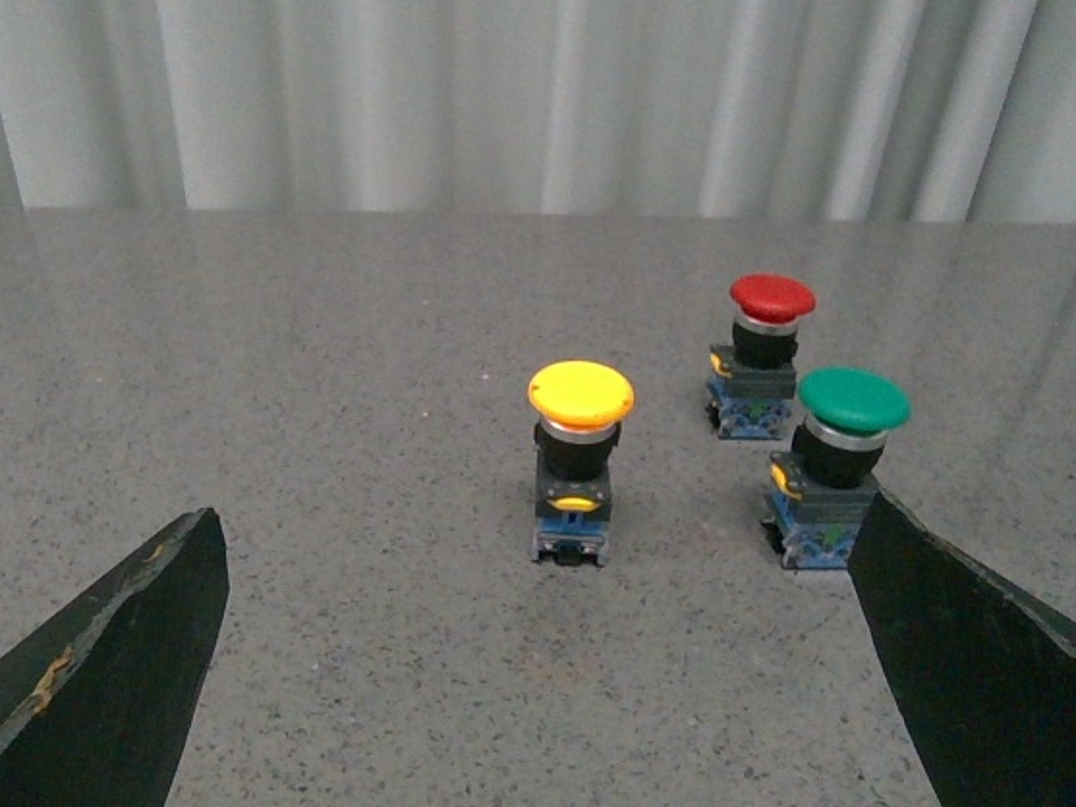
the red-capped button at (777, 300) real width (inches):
1.4
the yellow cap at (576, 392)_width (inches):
1.5
